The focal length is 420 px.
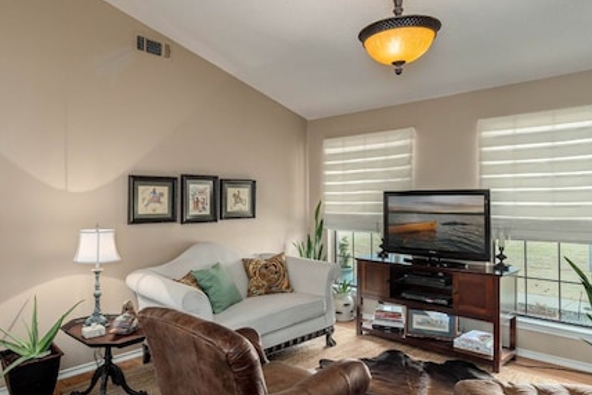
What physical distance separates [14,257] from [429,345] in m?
3.72

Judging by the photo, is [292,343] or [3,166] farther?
[292,343]

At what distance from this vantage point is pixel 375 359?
152 inches

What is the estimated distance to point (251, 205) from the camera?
4.87 metres

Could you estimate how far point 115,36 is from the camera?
3.65 m

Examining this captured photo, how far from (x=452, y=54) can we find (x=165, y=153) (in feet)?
9.00

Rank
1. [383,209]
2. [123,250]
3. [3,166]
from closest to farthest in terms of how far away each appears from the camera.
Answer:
[3,166]
[123,250]
[383,209]

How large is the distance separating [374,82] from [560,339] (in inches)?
116

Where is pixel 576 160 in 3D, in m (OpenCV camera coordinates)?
(2.33, -0.29, 3.84)

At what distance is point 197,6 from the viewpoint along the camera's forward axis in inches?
141

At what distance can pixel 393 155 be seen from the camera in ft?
16.1

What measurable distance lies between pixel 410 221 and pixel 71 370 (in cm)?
345

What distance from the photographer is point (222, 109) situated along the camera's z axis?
4602 millimetres

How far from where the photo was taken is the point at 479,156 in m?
4.34

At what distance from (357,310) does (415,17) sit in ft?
10.4

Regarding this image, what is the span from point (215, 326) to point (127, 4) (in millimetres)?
3239

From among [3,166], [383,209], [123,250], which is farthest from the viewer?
[383,209]

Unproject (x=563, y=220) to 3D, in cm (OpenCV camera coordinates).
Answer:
(227, 21, 387)

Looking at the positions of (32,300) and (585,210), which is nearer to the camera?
(32,300)

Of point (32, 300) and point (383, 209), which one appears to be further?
point (383, 209)

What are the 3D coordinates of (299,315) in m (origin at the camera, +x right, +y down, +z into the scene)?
(0.02, 1.09, 3.80)

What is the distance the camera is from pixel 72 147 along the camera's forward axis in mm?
3319

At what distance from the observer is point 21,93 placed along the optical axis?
3.03m
